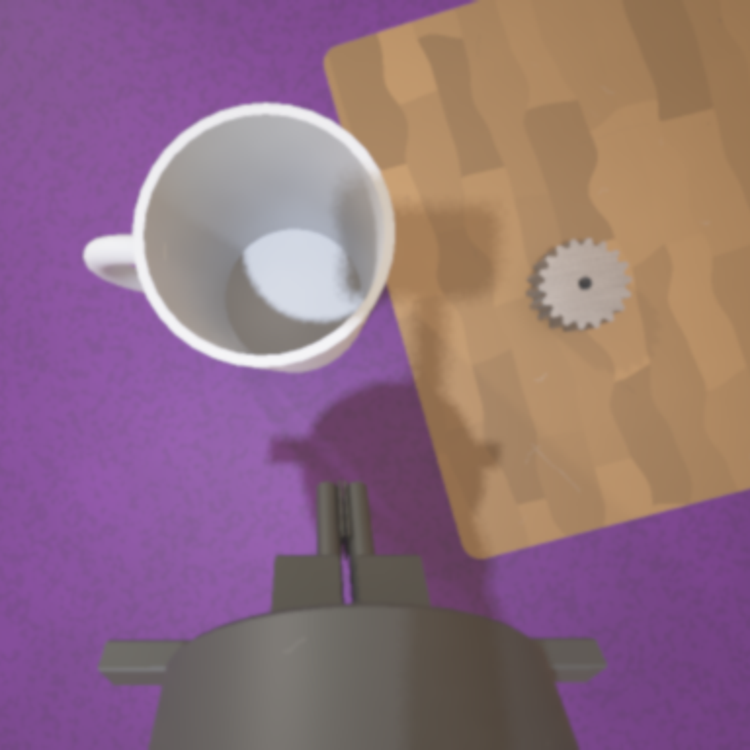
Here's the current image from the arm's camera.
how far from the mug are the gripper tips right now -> 15.6 centimetres.
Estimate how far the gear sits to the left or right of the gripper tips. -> Right 13.3 centimetres.
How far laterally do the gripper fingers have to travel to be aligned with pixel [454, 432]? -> Right 6.8 centimetres.
